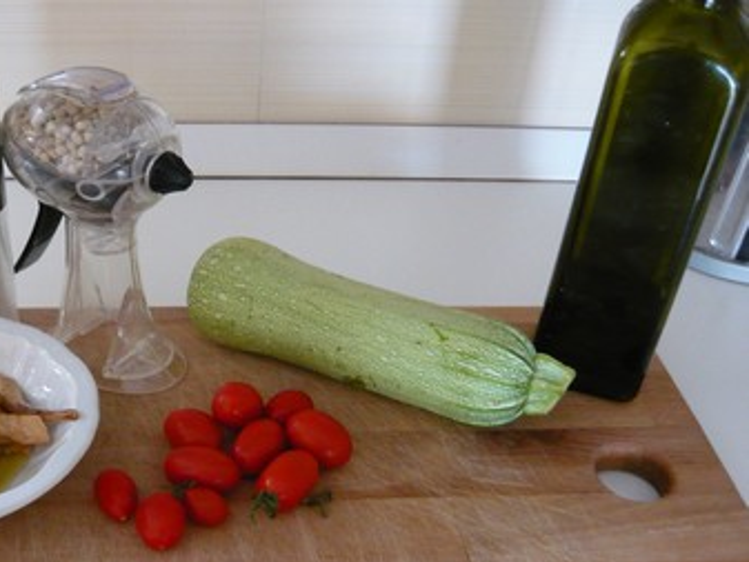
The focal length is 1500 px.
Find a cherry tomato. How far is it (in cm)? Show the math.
Position in the image: (201, 467)
Opposite edges: (163, 463), (238, 474)
Size in pixels = √((238 - 163)² + (474 - 463)²) = 76 px
Physical size ≈ 3.4 cm
Distance = focal length · physical size / size in pixels = 1500 · 3.4 / 76 = 67.1 cm
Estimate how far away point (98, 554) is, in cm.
64.6
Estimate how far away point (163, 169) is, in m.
0.671
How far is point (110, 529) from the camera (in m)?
0.658
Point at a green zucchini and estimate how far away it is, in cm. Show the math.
Position in the image: (370, 336)
Opposite edges: (192, 278), (561, 394)
Size in pixels = √((561 - 192)² + (394 - 278)²) = 387 px
Physical size ≈ 18.6 cm
Distance = focal length · physical size / size in pixels = 1500 · 18.6 / 387 = 72.1 cm
